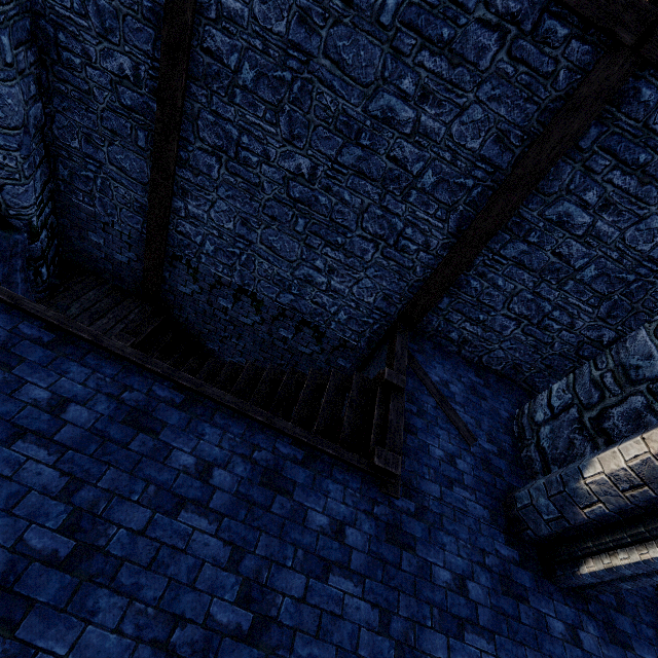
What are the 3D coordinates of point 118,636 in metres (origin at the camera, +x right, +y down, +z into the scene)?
(-1.47, 2.16, 2.30)

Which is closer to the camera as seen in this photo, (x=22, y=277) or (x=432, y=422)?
(x=432, y=422)

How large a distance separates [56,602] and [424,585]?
317 centimetres

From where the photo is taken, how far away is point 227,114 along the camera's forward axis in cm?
505

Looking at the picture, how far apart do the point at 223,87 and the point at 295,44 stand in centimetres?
123

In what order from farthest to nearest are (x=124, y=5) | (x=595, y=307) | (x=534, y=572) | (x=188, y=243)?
1. (x=188, y=243)
2. (x=595, y=307)
3. (x=124, y=5)
4. (x=534, y=572)

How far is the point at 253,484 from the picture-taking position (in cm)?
336

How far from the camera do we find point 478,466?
486 centimetres

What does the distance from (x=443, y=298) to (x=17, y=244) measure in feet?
24.1

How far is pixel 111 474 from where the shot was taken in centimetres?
292

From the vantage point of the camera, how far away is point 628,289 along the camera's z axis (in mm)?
5281

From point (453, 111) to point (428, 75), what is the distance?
0.56 meters

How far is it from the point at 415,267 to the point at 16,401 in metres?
5.52

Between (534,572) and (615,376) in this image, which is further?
(615,376)

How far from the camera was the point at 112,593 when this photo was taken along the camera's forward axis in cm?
243

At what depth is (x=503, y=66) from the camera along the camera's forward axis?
4051 millimetres

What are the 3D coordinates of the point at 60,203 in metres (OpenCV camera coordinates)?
(-5.47, -2.56, 6.70)

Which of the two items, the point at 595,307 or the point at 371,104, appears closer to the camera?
the point at 371,104

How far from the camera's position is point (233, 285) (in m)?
6.97

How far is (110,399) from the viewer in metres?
3.35

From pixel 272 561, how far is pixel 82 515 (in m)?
1.63

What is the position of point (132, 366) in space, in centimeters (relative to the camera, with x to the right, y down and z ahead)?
(-220, 42, 368)

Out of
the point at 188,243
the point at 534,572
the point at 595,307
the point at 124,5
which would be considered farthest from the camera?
the point at 188,243
